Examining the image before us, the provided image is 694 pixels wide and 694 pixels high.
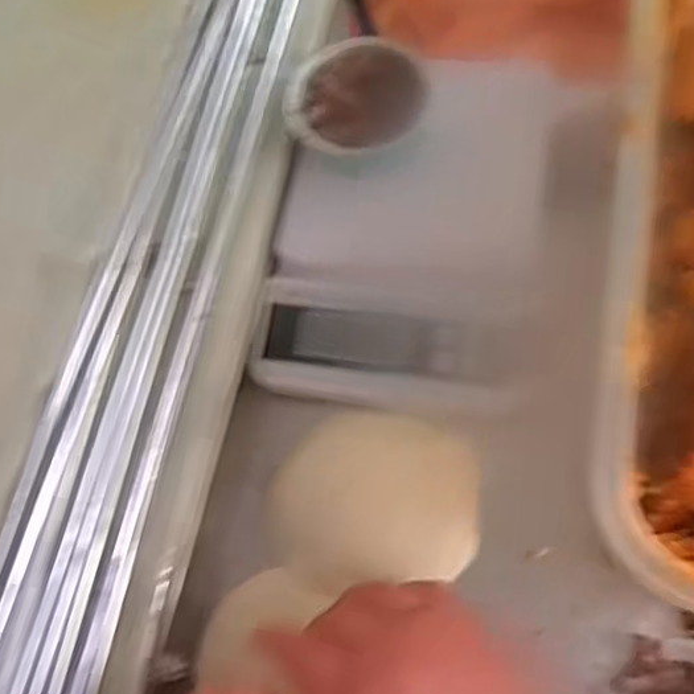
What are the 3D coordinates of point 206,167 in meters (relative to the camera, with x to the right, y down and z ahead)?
(-0.074, -0.096, 0.415)

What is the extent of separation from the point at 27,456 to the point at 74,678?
9.8 centimetres

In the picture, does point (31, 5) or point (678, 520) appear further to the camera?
point (31, 5)

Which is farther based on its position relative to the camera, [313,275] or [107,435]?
[313,275]

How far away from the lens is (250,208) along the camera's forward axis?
1.445 feet

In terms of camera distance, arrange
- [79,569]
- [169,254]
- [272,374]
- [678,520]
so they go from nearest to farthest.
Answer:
[678,520], [79,569], [169,254], [272,374]

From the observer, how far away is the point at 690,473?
32.3 cm

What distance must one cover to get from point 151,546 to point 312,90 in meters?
0.268

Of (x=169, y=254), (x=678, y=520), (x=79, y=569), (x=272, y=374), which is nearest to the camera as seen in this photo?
(x=678, y=520)

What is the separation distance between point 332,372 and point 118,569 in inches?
5.86

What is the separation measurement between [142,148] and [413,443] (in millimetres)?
207

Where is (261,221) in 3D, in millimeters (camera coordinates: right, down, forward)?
(-49, -72, 447)

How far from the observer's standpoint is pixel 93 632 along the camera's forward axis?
353mm

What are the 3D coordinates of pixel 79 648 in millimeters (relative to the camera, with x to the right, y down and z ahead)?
(-113, 128, 349)

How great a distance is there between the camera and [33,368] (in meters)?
0.338

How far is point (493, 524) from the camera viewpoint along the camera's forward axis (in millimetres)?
412

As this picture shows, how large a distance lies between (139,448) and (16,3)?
24.7 centimetres

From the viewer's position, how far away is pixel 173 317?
39.6 centimetres

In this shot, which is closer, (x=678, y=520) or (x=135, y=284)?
(x=678, y=520)

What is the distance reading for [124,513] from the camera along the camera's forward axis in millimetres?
369

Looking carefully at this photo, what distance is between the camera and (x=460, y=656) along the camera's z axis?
323 mm

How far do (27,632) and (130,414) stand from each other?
9.8 centimetres

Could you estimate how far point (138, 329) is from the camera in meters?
0.379
